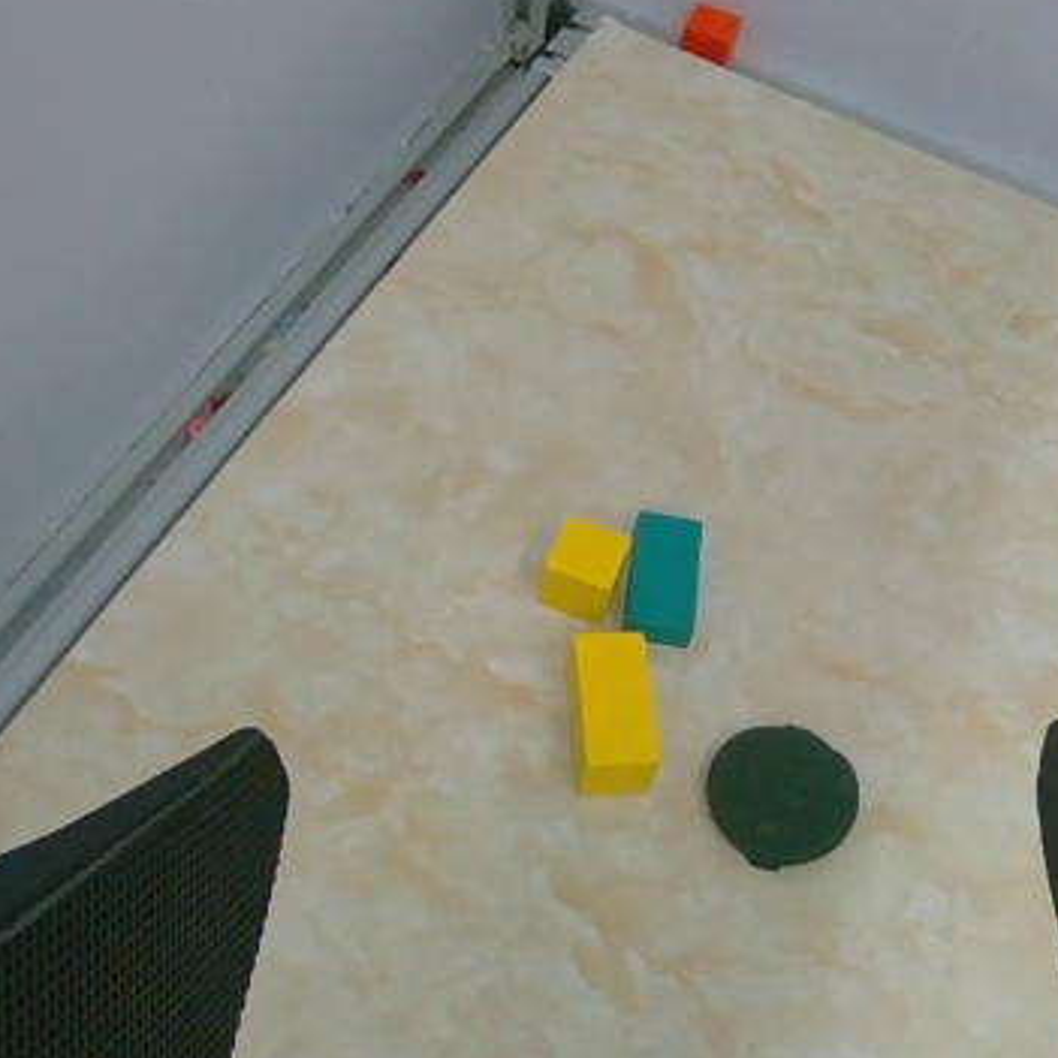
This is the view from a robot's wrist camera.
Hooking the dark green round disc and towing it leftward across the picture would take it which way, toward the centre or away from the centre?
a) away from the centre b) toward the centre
b
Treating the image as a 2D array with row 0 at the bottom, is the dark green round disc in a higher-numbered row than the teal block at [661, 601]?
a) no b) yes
a
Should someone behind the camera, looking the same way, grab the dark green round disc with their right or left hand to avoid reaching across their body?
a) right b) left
a
